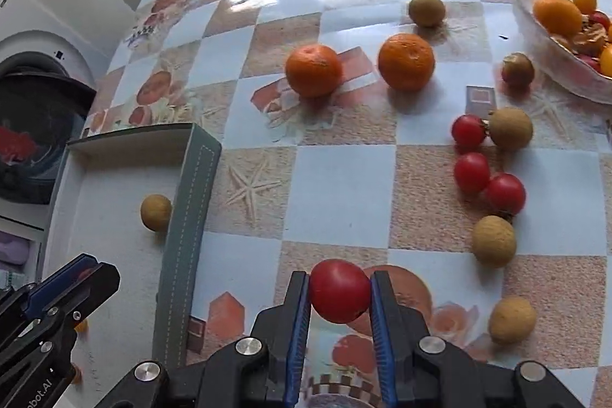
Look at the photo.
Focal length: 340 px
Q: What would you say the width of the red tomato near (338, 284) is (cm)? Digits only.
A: 2.1
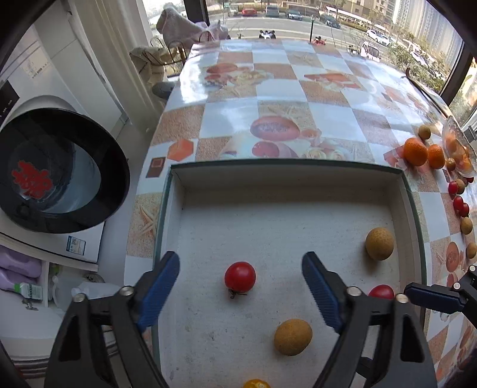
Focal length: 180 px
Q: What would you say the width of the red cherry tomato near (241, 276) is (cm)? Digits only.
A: 2.1
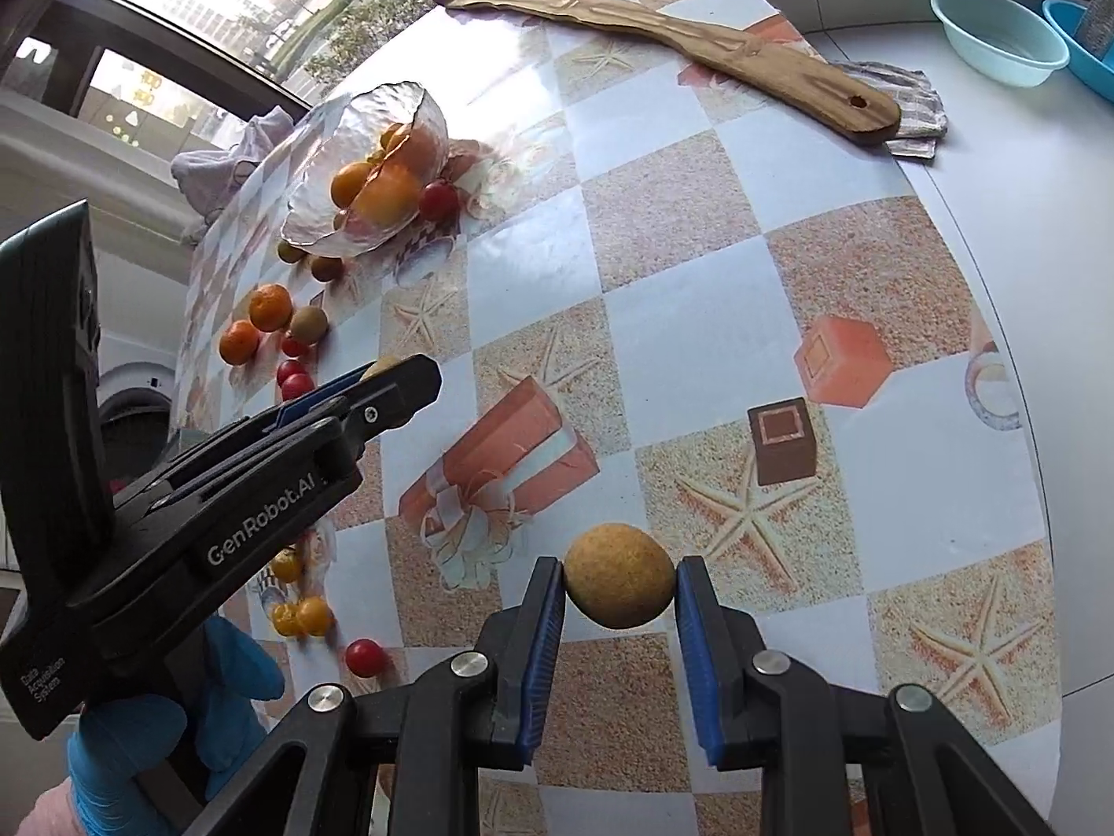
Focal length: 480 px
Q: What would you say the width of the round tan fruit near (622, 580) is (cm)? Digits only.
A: 2.7
